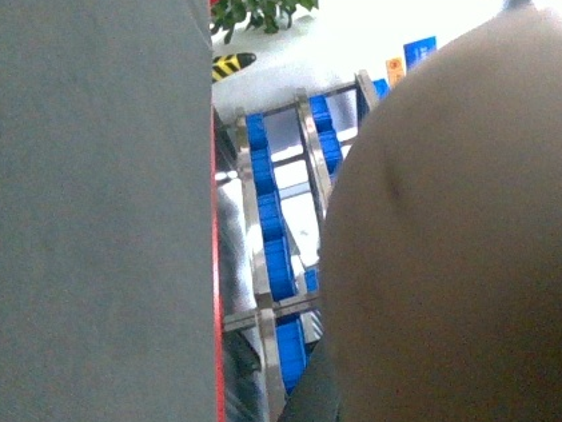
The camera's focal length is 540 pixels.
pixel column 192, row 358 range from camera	0.656 m
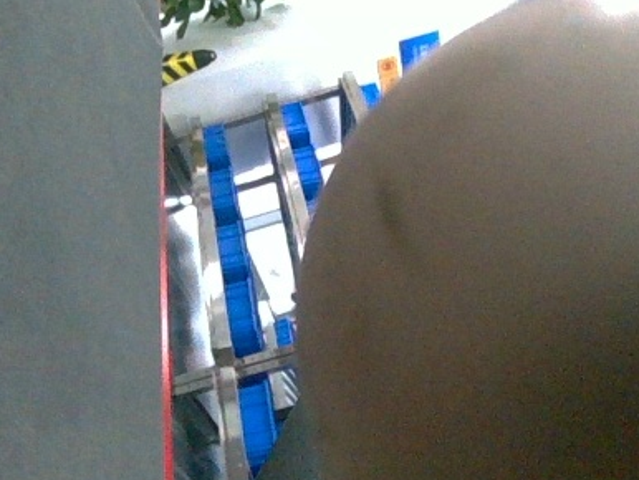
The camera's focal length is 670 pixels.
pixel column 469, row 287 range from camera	0.056 m
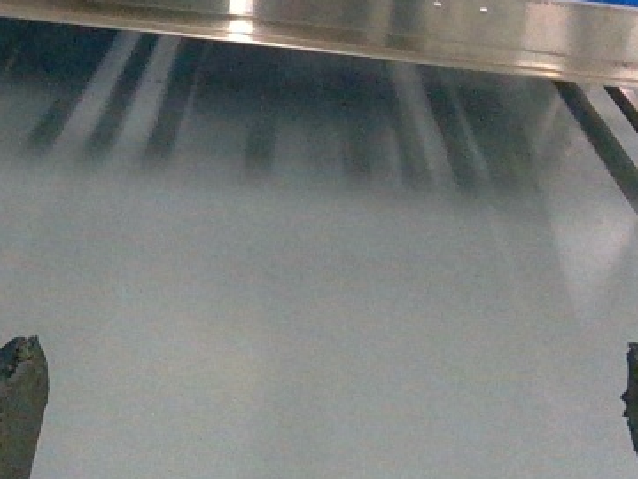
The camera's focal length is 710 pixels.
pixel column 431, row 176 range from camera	1.200 m
